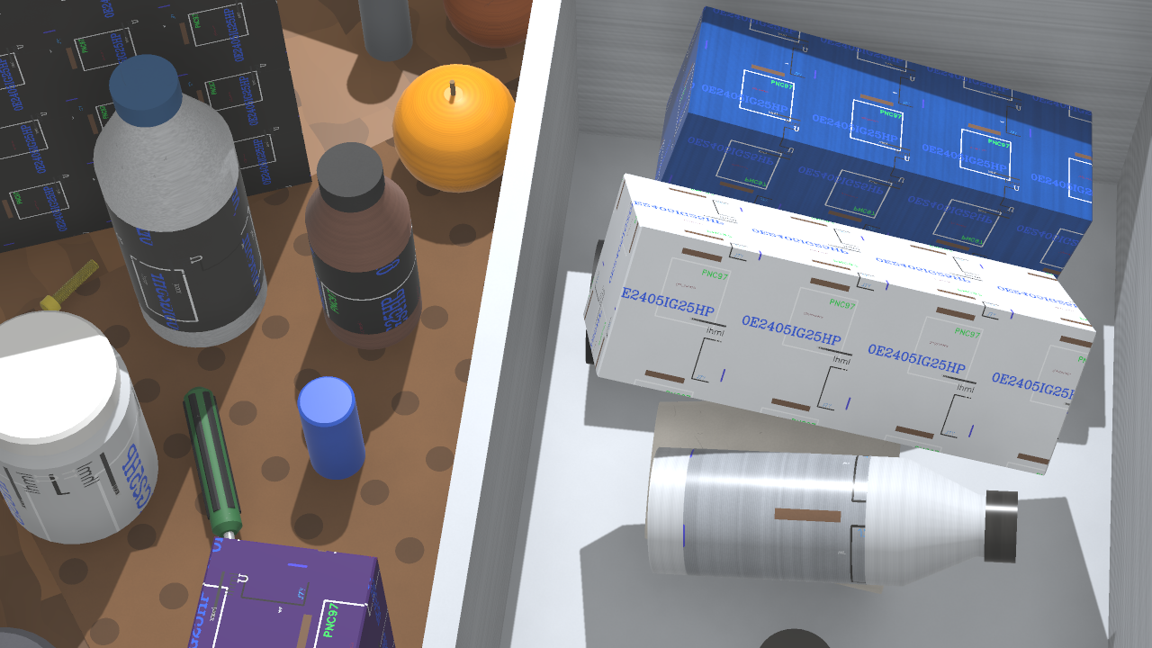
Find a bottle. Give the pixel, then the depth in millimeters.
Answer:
[179,208], 1094 millimeters

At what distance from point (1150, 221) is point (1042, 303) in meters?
0.10

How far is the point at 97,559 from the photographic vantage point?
1.14 m

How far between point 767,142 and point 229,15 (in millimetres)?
253

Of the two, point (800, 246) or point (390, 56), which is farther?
point (390, 56)

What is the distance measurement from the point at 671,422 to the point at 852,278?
0.403ft

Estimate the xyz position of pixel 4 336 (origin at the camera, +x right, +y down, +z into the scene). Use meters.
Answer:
(-0.254, 0.005, 1.084)

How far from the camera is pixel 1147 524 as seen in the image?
40.71 inches

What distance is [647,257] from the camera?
99.8 cm

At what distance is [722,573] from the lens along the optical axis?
1031 millimetres

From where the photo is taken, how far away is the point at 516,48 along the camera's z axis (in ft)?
4.23

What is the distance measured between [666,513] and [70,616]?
0.30 metres

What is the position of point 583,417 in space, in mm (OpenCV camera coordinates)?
(4, 45, 1173)

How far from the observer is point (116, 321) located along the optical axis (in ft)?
3.96

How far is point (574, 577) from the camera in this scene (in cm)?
113.1

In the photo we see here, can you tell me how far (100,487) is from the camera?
1.10m

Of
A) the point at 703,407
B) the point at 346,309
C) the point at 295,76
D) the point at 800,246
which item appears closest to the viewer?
the point at 800,246

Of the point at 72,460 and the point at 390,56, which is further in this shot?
the point at 390,56
